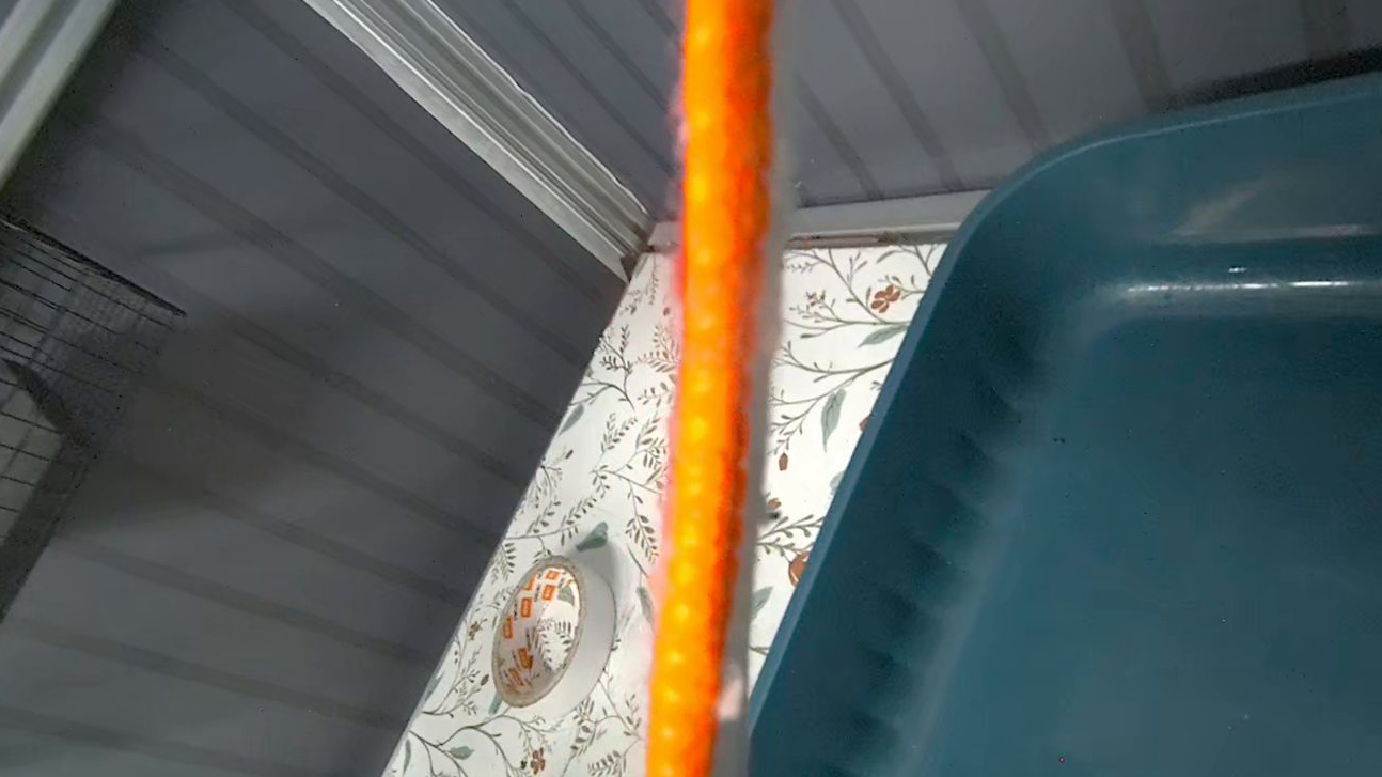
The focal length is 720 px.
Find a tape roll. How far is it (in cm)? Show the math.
Position in the image: (555, 602)
Edges: (554, 557), (554, 699)
Size in the image = 699 − 557 = 142 px
True size ≈ 8.8 cm
Distance = focal length × true size / size in the image = 720 × 8.8 / 142 = 44.6 cm
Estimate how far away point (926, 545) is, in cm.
28.0
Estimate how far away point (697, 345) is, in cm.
7.5
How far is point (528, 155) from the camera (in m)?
0.58
